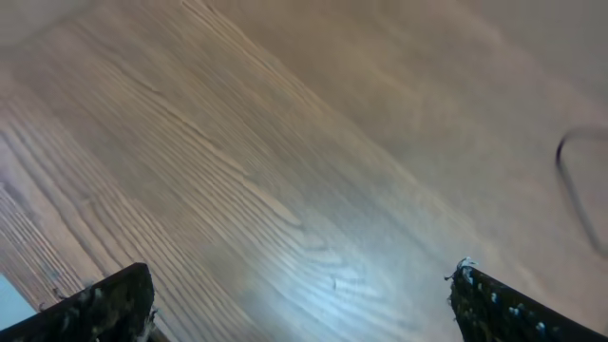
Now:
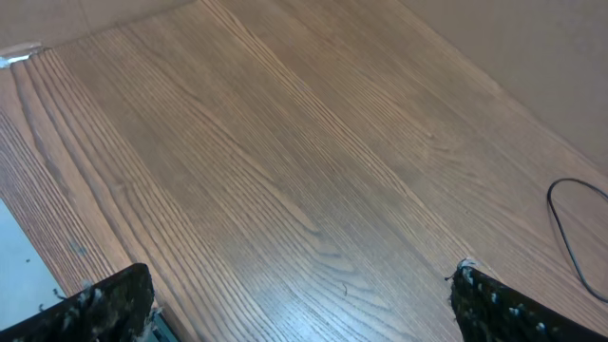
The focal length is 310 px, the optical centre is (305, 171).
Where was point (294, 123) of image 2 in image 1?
[268, 107]
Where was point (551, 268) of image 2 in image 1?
[560, 234]
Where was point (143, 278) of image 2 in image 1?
on the gripper
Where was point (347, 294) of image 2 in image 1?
[336, 287]
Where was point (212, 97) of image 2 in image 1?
[175, 90]
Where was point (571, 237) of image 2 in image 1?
[583, 198]
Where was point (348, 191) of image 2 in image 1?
[331, 176]
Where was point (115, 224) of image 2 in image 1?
[86, 243]
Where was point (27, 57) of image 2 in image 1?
out of view
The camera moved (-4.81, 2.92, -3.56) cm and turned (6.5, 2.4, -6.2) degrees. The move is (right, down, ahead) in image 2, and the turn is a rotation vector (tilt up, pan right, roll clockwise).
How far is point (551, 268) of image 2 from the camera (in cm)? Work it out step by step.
Same point in image 1: (560, 234)
Lens distortion: small
Without the rotation = (560, 234) rotated by (-6.5, -2.4, 6.2) degrees = (537, 296)
Disparity in y = 296 - 268 = 28 px
Pixels from centre = 296 - 171 = 125 px
Depth = (focal length * move down - pixels from centre * move ahead) / disparity = (310 * 2.92 - 125 * (-3.56)) / 28 = (905.2 - (-445)) / 28 = 1350.2 / 28 = 48.2 cm
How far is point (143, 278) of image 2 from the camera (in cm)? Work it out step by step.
Same point in image 1: it moves with the camera, so can't triangulate
Estimated depth ~ 9.1 cm
